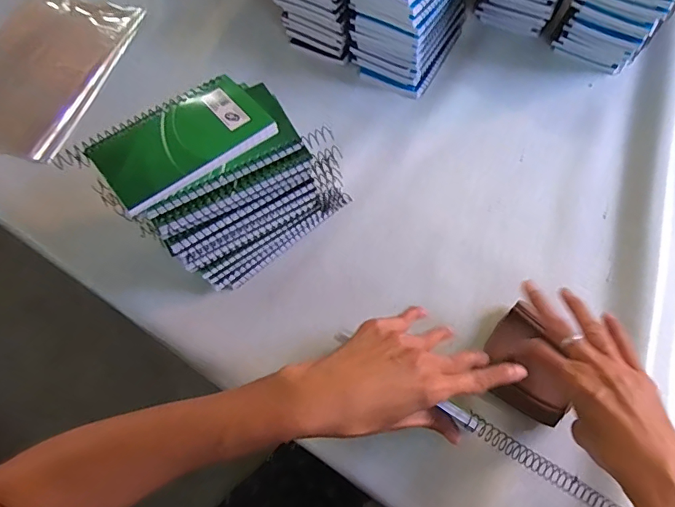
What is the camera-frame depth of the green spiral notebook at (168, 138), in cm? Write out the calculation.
Edges: (108, 186), (256, 101)
True size across the view ≈ 13.6 cm
Size in the image = √((256 - 108)² + (186 - 101)²) = 171 px
Focal length ≈ 460 px
Distance from the camera = focal length × true size / size in the image = 460 × 13.6 / 171 = 36.6 cm
